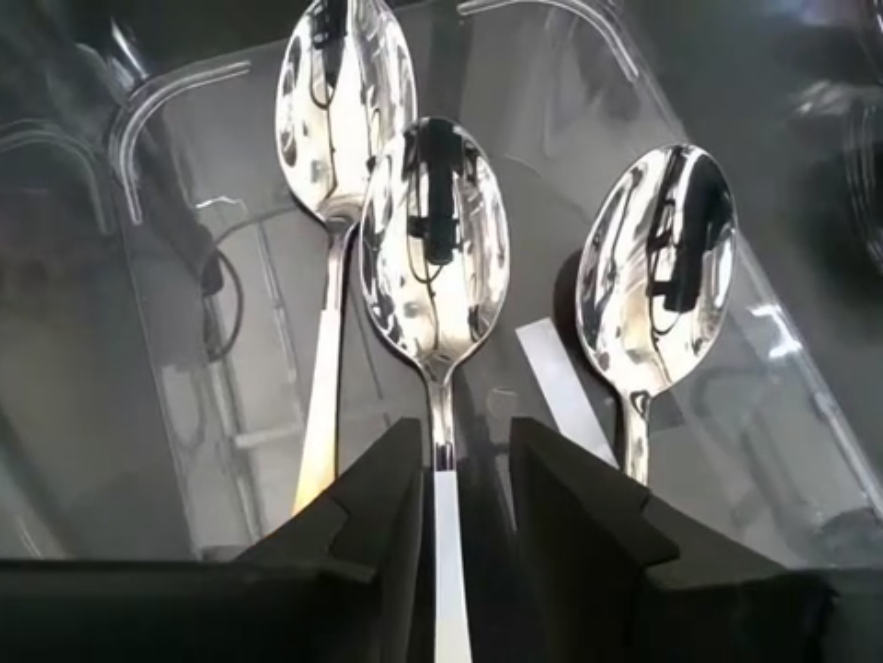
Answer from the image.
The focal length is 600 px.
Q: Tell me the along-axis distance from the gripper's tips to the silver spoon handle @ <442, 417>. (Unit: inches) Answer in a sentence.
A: In the pointing direction, the distance still to close between the jaws and the silver spoon handle @ <442, 417> is 0.8 inches.
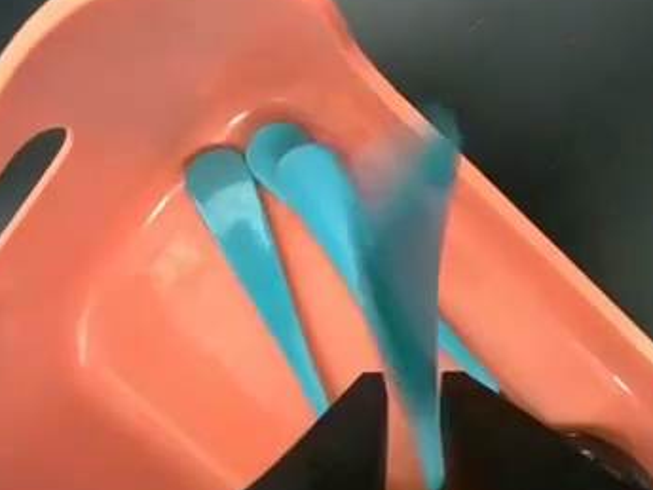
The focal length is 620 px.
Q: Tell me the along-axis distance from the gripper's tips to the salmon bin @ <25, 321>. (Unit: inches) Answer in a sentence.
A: In the pointing direction, the distance still to close between the jaws and the salmon bin @ <25, 321> is 2.1 inches.
